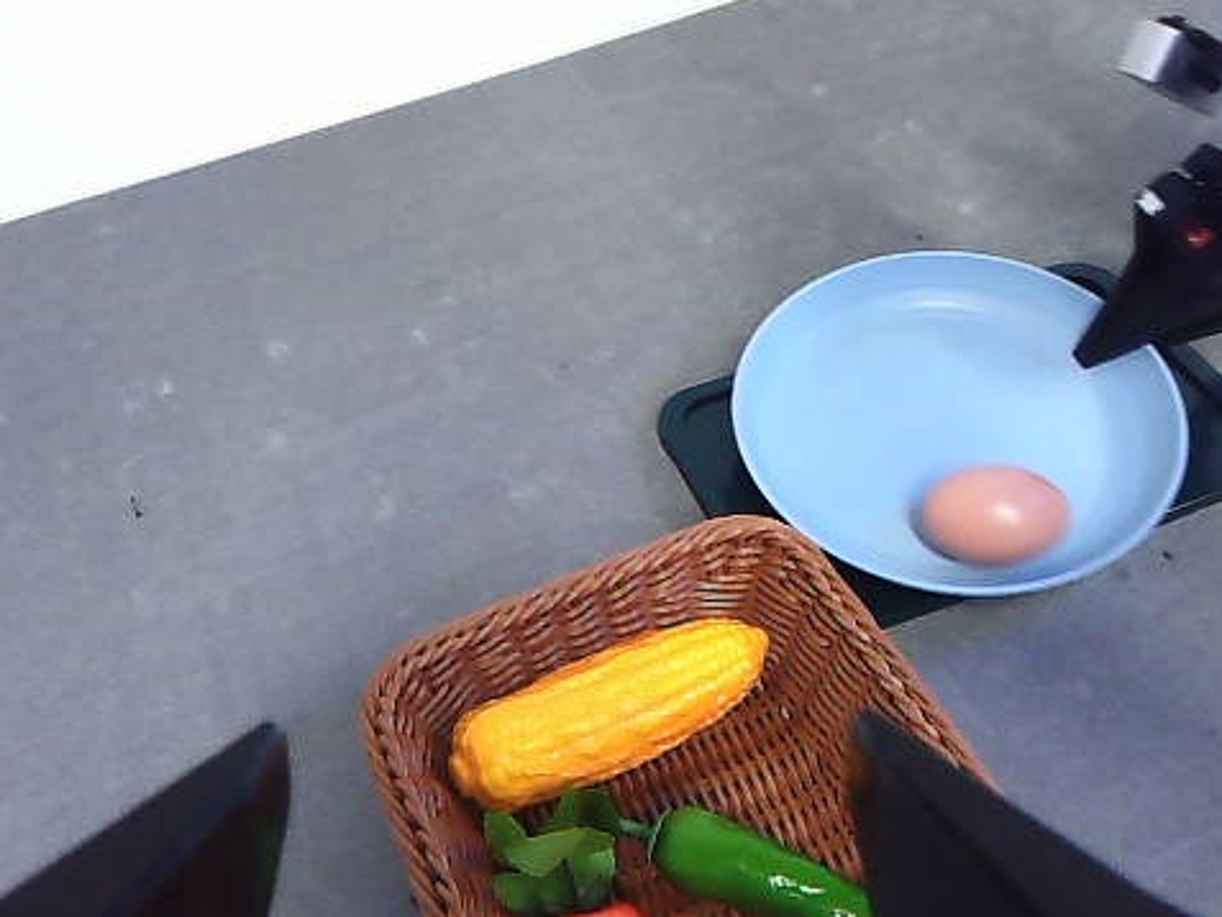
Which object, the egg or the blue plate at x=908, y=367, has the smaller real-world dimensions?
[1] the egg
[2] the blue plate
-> [1]
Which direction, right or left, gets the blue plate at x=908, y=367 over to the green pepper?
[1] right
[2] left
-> [2]
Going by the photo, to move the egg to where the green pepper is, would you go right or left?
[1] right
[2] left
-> [2]
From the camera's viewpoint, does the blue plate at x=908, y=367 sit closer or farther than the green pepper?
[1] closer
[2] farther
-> [2]
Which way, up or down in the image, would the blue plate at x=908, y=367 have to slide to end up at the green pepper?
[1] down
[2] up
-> [1]
